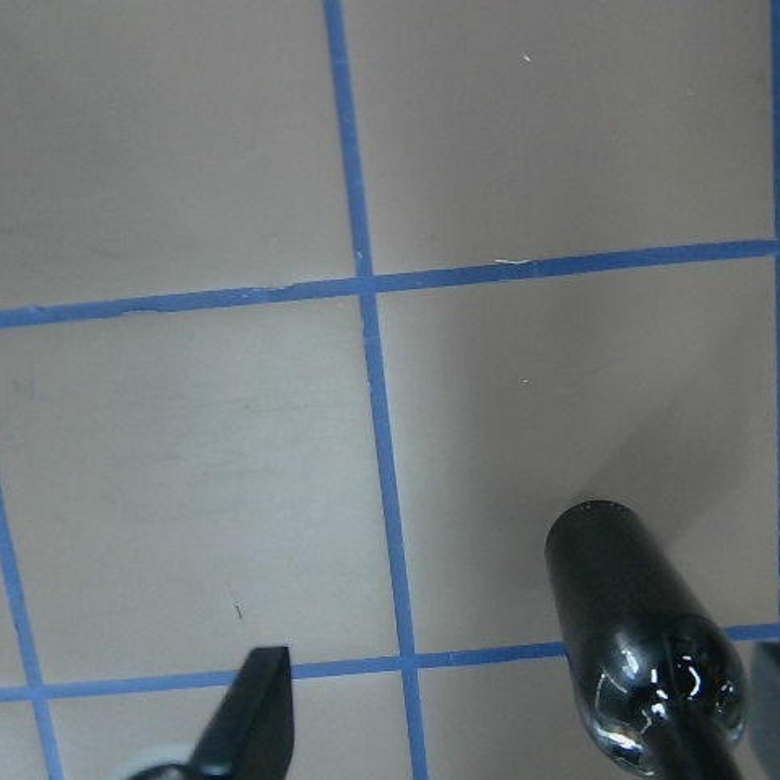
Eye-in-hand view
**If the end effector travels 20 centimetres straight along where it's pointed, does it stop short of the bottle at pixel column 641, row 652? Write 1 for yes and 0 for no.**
0

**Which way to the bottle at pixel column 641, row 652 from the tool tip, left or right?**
Right.

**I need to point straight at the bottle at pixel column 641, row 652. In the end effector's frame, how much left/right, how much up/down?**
Right: 6.2 centimetres; down: 6.3 centimetres.

